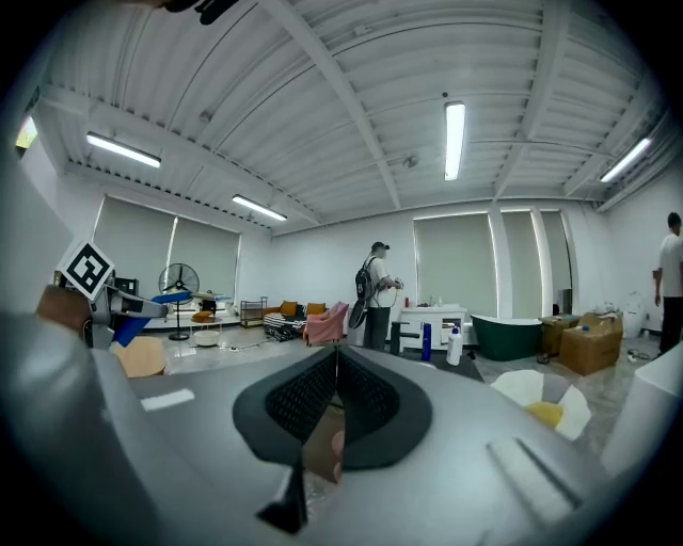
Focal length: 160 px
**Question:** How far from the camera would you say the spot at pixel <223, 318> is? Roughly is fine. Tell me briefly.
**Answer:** 314 cm.

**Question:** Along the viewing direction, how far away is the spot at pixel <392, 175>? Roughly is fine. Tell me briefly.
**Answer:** 212 cm from the camera.

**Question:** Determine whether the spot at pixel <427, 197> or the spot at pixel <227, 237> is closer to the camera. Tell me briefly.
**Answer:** The nearer one is the spot at pixel <427, 197>.

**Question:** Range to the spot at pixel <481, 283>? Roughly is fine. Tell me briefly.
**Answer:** About 223 cm.

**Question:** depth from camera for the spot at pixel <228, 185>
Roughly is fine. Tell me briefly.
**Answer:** Roughly 220 cm.

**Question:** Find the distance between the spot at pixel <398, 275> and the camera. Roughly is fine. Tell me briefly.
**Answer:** It's about 285 cm away.

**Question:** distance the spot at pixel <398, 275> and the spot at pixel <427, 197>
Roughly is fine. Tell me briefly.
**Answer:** Looks like 150 cm.

